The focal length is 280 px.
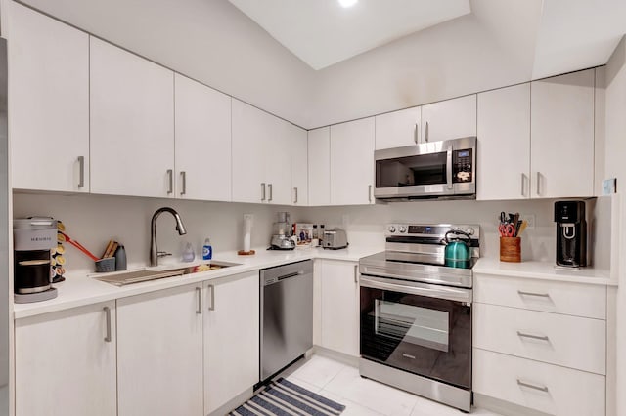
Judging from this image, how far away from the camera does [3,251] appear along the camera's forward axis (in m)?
0.89

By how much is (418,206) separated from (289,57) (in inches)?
64.7

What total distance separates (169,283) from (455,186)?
1966mm

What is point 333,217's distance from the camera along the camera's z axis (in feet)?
10.0

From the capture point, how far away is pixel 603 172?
1.67m

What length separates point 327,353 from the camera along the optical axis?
2.42 metres

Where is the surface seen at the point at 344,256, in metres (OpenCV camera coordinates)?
(0.26, 0.39, 2.30)

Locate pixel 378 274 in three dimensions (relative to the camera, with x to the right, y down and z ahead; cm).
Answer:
(47, 49, 206)

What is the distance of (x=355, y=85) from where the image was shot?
2.19 meters

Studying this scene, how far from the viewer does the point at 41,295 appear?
110 centimetres

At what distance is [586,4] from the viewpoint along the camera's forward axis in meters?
1.06

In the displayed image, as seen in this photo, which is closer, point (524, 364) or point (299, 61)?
point (524, 364)

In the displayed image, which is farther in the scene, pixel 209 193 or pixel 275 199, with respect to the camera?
pixel 275 199

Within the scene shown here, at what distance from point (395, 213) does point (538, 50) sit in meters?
1.54

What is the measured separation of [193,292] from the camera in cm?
155

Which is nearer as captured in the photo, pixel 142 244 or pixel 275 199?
pixel 142 244

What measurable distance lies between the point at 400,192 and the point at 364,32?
1.18m

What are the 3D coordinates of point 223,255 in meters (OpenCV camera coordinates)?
(-0.76, 0.40, 2.40)

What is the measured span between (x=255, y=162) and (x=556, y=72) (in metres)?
2.10

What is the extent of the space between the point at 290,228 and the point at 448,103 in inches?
72.0

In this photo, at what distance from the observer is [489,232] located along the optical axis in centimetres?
225
